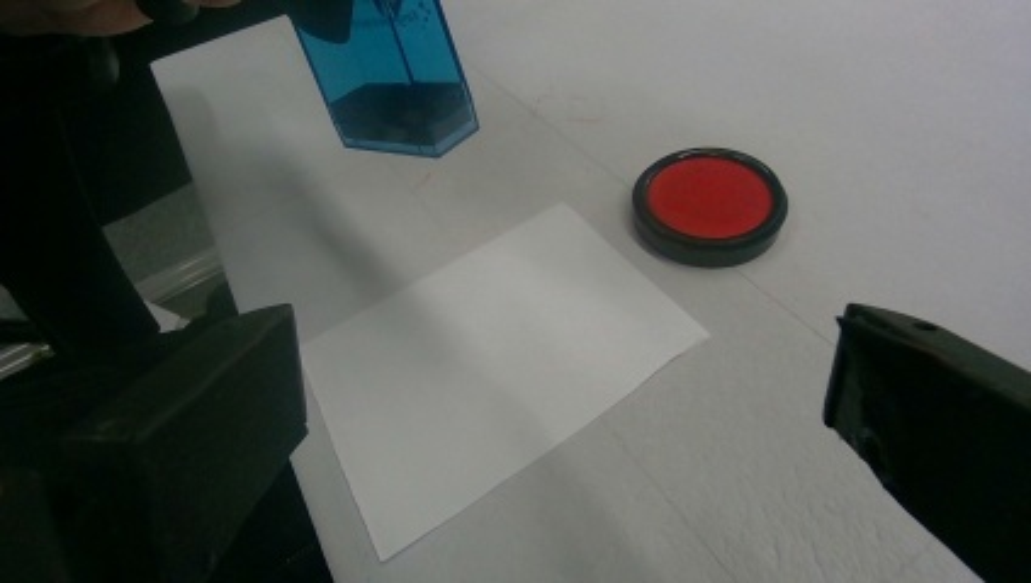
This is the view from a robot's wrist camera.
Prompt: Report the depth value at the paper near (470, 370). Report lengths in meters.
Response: 0.220 m

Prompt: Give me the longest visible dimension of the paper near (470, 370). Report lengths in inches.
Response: 5.8 in

